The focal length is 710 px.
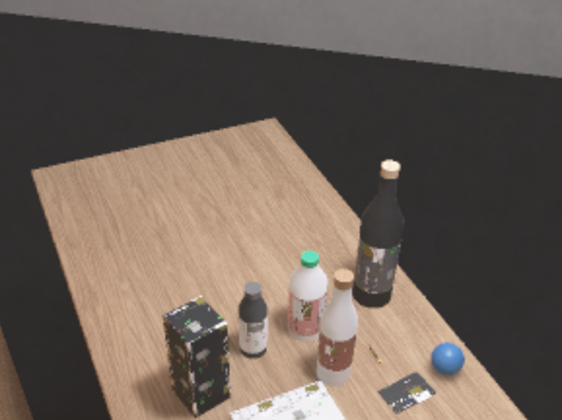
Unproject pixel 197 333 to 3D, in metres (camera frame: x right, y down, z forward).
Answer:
(-0.123, 0.183, 1.042)

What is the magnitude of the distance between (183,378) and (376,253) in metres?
0.402

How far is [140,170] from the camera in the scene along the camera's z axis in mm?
1681

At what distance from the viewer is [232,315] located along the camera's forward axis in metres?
1.320

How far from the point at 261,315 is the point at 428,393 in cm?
31.2

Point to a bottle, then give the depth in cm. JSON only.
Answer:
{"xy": [253, 321], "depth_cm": 118.1}

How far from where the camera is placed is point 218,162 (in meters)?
1.713

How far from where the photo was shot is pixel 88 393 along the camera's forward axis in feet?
7.473

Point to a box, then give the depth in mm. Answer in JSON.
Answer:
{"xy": [197, 356], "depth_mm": 1055}

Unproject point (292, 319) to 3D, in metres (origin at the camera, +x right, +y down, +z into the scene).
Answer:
(0.021, 0.196, 1.254)

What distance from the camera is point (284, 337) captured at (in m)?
1.281

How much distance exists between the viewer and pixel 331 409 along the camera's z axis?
1144 mm

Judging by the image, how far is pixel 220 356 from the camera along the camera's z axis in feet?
3.586

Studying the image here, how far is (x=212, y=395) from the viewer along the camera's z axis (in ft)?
3.725
